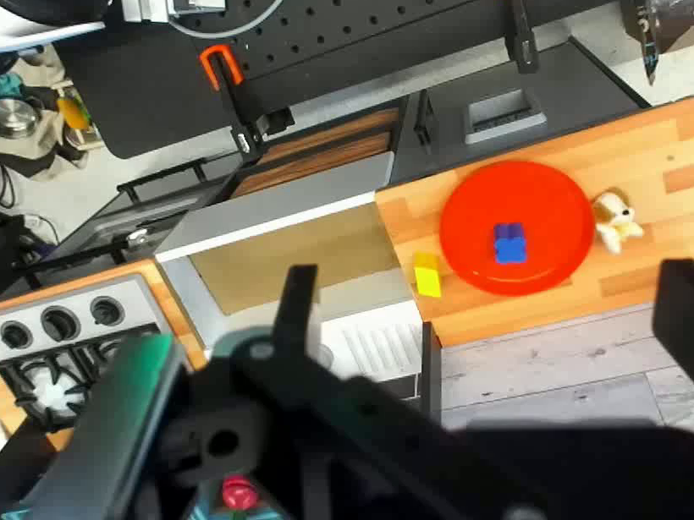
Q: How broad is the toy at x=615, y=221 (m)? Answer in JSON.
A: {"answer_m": 0.050}
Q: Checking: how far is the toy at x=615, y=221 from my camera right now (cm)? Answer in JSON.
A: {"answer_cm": 74.7}
